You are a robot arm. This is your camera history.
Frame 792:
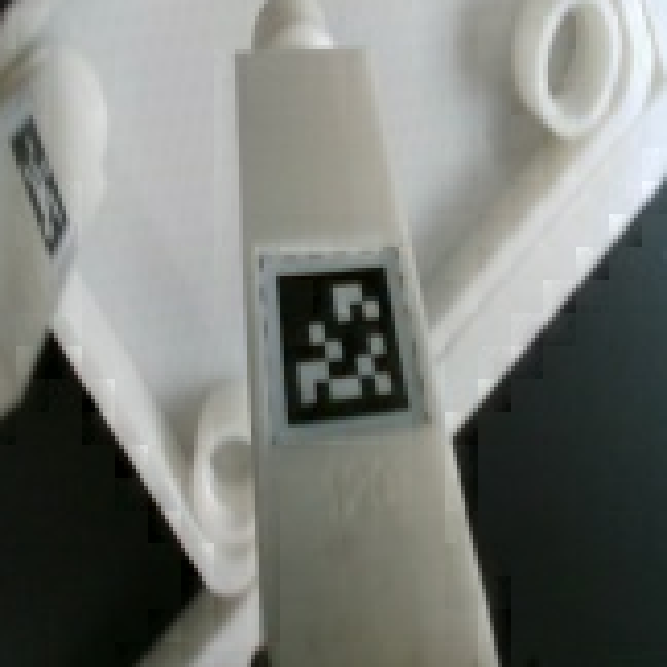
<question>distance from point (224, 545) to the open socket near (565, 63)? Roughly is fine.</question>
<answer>roughly 181 mm</answer>
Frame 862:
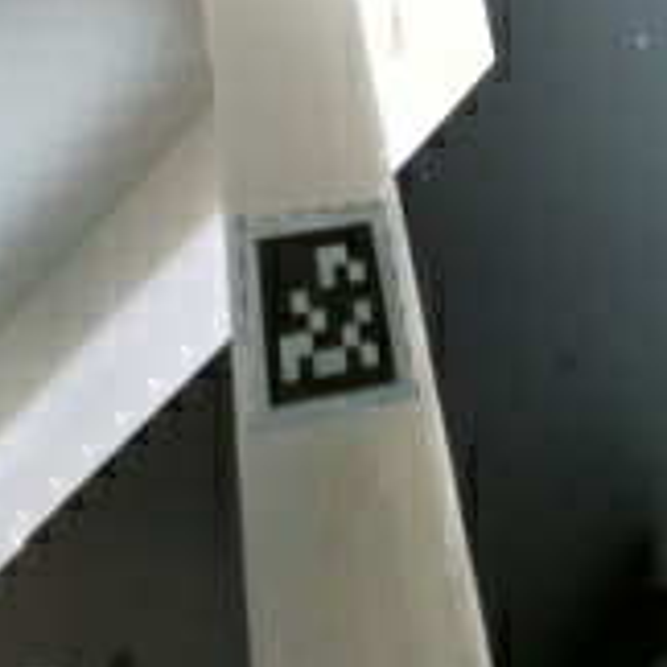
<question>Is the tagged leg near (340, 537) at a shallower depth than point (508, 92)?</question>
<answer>yes</answer>
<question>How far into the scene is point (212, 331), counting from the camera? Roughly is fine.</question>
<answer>roughly 200 mm</answer>
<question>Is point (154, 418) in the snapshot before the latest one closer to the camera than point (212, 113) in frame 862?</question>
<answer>no</answer>
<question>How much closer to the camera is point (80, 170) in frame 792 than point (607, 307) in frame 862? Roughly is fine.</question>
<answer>86 mm</answer>
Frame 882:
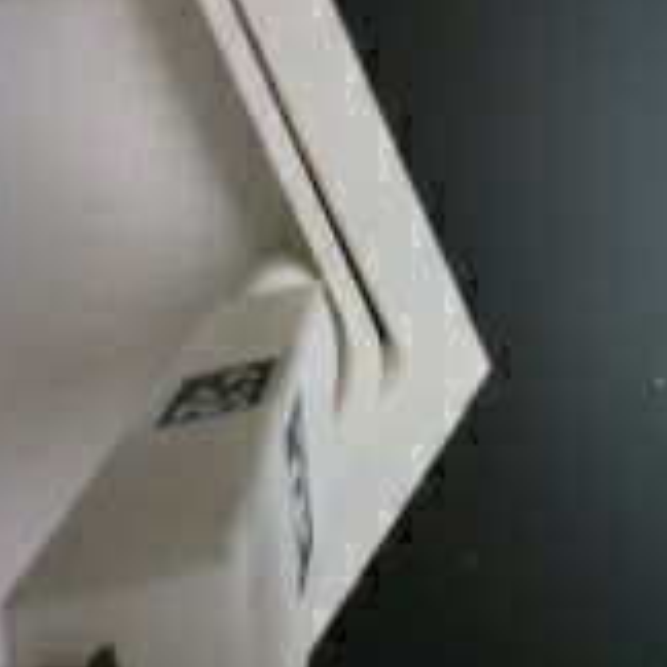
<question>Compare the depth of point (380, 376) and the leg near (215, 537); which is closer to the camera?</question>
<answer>the leg near (215, 537)</answer>
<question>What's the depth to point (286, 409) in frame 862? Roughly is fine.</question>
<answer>roughly 103 mm</answer>
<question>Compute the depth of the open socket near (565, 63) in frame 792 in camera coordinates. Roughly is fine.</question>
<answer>roughly 269 mm</answer>
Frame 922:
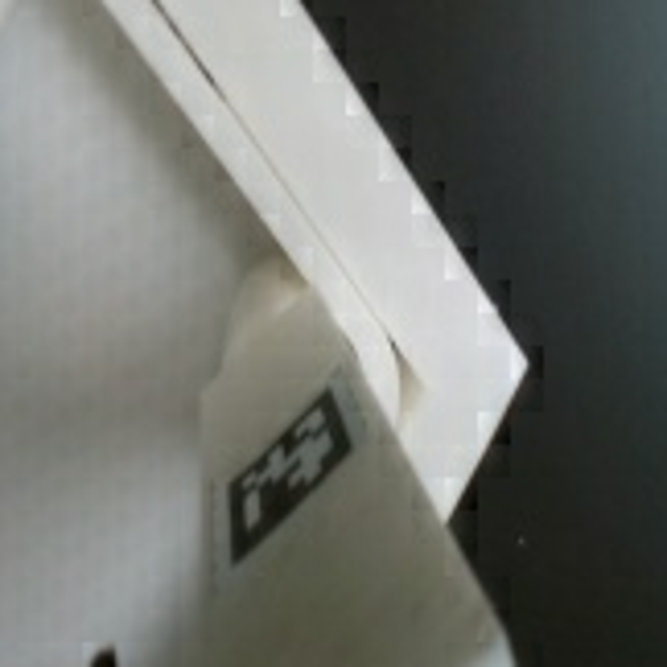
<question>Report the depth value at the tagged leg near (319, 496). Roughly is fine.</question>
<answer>roughly 90 mm</answer>
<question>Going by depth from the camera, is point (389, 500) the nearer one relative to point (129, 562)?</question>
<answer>yes</answer>
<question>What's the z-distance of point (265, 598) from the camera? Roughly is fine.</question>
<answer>roughly 81 mm</answer>
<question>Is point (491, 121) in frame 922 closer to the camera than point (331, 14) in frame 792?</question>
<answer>yes</answer>
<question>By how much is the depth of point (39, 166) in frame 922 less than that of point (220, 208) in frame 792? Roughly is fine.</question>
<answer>89 mm</answer>
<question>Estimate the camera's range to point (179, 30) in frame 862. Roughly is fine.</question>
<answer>roughly 185 mm</answer>
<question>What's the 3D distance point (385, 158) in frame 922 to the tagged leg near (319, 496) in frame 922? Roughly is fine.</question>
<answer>roughly 79 mm</answer>
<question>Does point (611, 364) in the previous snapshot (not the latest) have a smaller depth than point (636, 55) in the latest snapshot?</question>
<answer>no</answer>
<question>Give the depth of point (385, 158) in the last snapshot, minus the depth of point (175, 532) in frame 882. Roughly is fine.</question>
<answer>71 mm</answer>
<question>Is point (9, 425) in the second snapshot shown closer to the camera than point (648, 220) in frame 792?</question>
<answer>yes</answer>
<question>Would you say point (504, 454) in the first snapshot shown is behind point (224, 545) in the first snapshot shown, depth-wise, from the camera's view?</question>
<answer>yes</answer>
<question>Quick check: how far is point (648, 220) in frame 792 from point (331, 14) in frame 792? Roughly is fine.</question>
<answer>roughly 157 mm</answer>
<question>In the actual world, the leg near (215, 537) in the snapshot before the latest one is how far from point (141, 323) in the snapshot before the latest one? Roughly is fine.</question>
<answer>roughly 142 mm</answer>
